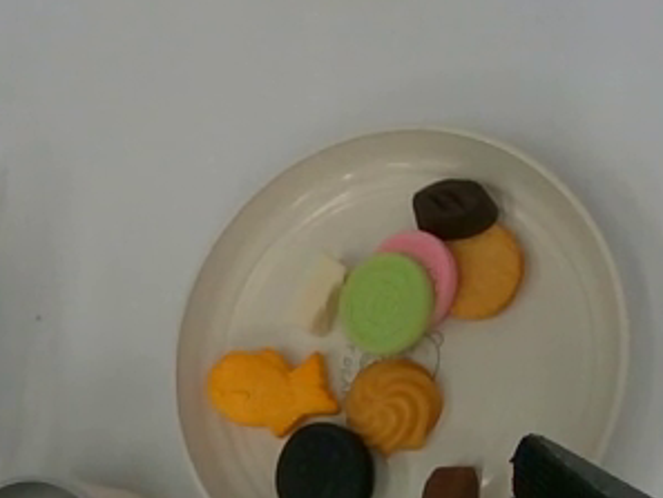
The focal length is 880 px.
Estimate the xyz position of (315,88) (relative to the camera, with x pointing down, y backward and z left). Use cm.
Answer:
(-8.0, -45.1, 0.9)

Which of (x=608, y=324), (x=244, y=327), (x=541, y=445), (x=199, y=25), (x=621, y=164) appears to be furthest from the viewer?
(x=199, y=25)

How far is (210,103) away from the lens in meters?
0.48

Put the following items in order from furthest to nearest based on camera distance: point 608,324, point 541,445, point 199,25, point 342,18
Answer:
1. point 199,25
2. point 342,18
3. point 608,324
4. point 541,445

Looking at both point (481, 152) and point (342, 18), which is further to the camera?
point (342, 18)

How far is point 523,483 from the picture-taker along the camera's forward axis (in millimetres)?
144

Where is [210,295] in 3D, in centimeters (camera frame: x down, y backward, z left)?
(2.3, -41.7, 5.8)

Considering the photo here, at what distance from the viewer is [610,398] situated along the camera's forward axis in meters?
0.33

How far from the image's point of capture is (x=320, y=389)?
38.2 centimetres

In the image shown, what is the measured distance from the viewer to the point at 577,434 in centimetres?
34.0

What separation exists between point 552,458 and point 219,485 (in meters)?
0.27

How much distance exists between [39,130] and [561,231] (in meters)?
0.32

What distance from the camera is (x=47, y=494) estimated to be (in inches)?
15.50

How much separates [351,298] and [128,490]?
0.498ft

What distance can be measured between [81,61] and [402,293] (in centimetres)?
27.4

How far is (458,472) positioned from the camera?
345 mm

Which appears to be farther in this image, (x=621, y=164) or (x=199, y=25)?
(x=199, y=25)

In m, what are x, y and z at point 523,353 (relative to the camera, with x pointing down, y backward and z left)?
(0.043, -0.361, -0.078)

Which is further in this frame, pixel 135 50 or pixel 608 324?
pixel 135 50

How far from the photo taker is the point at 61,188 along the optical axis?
0.50 m

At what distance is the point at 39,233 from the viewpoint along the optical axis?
499 millimetres

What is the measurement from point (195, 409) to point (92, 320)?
0.324ft

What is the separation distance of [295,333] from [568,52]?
0.570 ft
